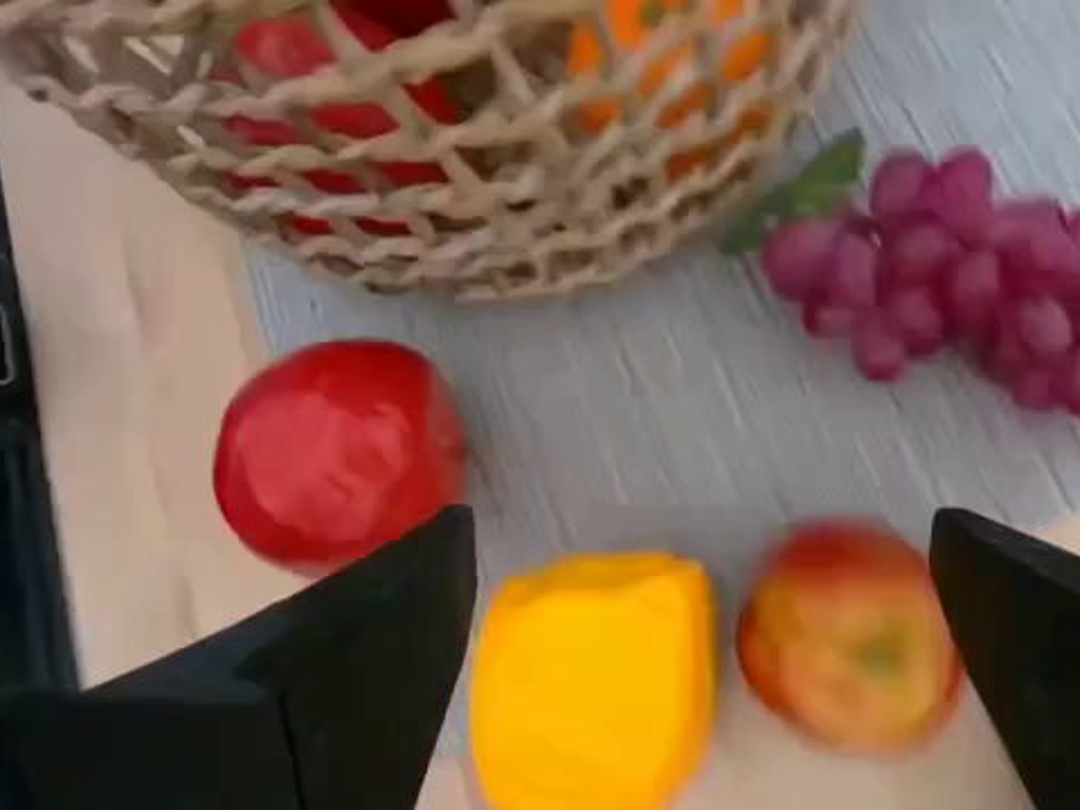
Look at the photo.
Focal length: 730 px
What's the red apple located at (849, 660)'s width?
58 mm

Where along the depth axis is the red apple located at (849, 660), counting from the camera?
190 mm

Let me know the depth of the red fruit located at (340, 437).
210 mm

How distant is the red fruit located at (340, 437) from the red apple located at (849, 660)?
154 mm

